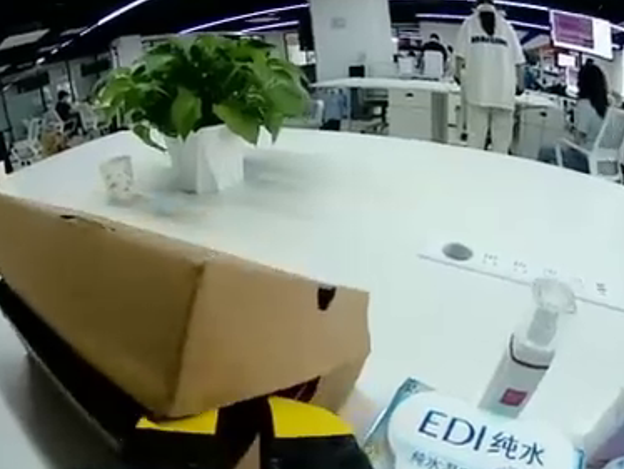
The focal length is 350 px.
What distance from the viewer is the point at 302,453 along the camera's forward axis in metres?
0.076

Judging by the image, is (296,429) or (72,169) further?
(72,169)

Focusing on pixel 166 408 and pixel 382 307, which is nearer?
pixel 166 408

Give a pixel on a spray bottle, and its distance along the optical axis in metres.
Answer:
(524, 358), 0.166 metres

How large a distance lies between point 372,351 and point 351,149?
67.2 cm

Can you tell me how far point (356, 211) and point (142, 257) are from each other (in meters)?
0.474

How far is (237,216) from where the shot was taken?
21.33 inches

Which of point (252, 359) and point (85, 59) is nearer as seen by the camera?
point (252, 359)

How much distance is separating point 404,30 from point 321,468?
7193mm

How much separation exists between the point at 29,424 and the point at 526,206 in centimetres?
73.7

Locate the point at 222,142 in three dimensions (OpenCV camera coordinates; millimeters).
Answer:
(-158, -167, 607)

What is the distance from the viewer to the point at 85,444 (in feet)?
0.618

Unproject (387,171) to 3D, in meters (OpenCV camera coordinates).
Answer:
(0.160, -0.129, 0.712)

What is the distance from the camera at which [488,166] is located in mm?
747

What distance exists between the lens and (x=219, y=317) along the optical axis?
0.277ft

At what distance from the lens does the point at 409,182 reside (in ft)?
2.144

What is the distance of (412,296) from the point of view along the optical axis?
35.4 cm

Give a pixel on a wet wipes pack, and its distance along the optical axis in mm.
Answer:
[478,459], 132 mm

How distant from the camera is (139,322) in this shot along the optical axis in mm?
80
